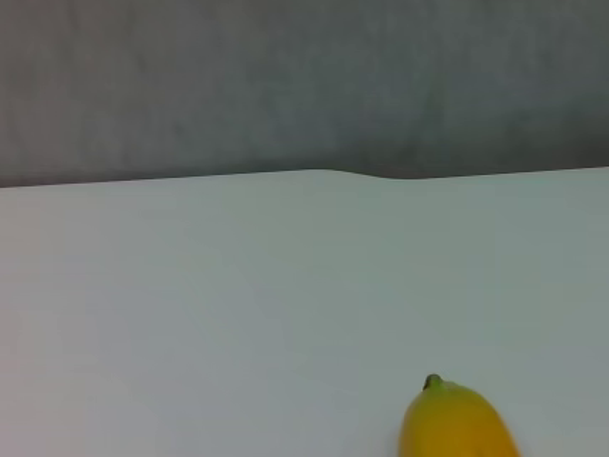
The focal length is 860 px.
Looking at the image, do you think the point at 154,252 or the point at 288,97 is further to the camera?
the point at 288,97

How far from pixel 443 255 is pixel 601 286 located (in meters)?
0.07

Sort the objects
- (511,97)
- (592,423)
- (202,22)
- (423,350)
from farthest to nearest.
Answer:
(511,97)
(202,22)
(423,350)
(592,423)

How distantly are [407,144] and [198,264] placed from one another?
148mm

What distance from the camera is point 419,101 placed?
1.564 ft

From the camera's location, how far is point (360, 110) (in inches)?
18.64

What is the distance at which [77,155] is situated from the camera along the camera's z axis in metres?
0.47

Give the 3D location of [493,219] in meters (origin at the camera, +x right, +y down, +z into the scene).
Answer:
(0.095, -0.004, 0.431)

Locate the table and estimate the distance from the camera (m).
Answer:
(118, 318), 0.374 m

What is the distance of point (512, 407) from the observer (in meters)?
0.32

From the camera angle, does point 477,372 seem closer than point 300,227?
Yes

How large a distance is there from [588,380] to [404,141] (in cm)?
19.5

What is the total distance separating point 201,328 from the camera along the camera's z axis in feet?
1.20

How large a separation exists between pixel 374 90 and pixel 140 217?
14.2 centimetres

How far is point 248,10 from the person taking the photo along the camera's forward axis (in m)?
0.44

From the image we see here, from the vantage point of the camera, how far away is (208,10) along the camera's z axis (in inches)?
17.40

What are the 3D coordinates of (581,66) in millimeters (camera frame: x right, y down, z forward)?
(158, -93, 490)

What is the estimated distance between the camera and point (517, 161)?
1.668 ft
